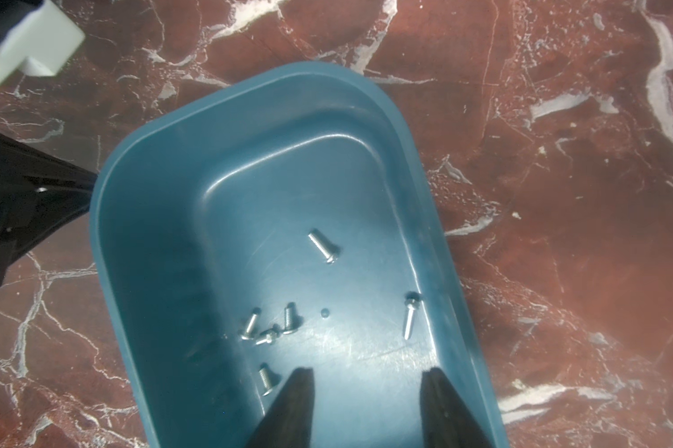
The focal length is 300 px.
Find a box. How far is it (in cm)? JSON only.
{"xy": [101, 207], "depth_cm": 14.9}
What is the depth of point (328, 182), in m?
0.20
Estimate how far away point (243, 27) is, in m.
0.21
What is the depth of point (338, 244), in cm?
19.9
